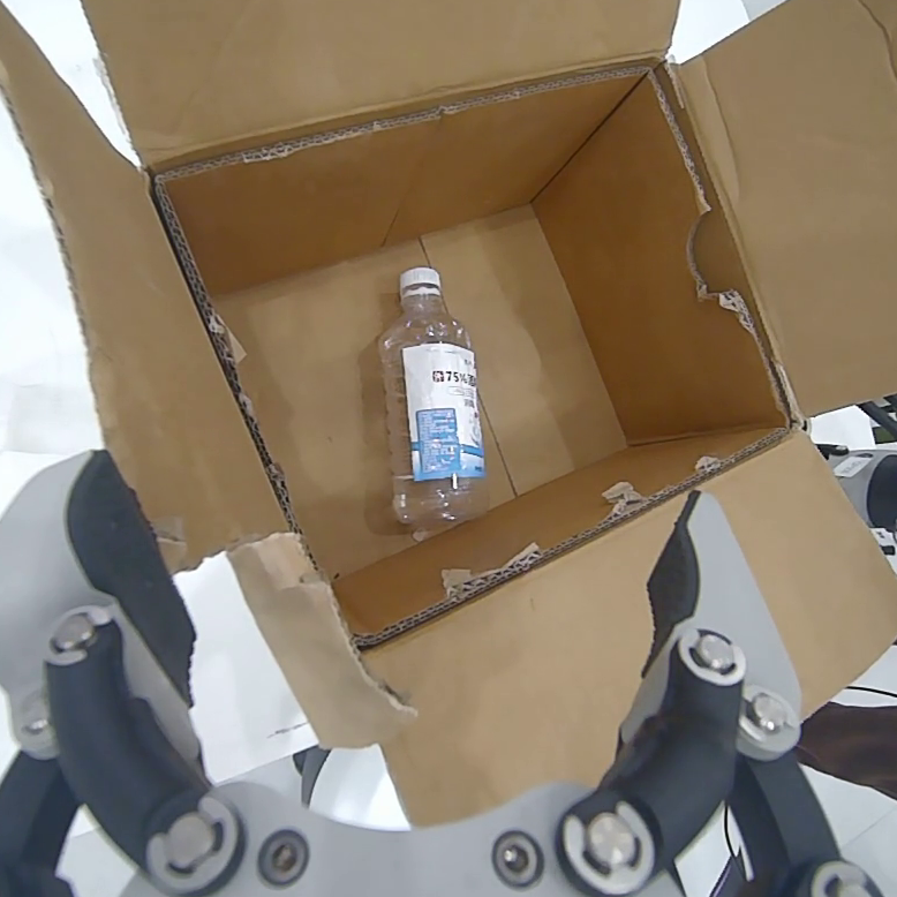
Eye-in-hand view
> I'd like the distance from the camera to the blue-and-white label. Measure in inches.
14.5
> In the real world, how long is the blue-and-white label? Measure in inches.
3.5
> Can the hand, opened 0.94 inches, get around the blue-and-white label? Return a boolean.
false
